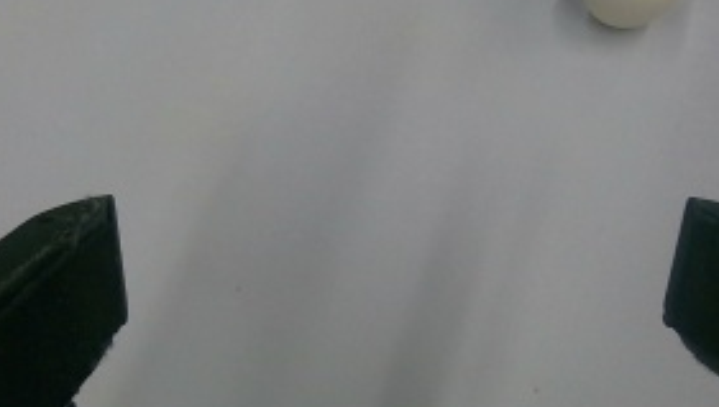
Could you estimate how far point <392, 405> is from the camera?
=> 21.7 centimeters
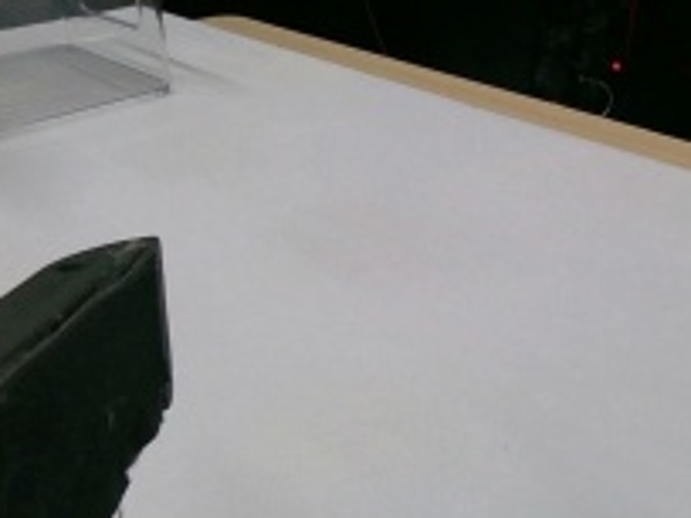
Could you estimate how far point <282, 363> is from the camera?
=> 27.1 centimeters
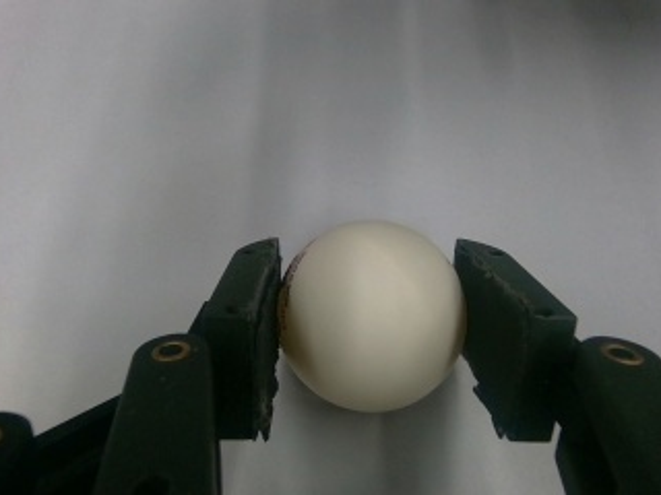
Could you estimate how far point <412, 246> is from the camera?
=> 7.7 centimeters
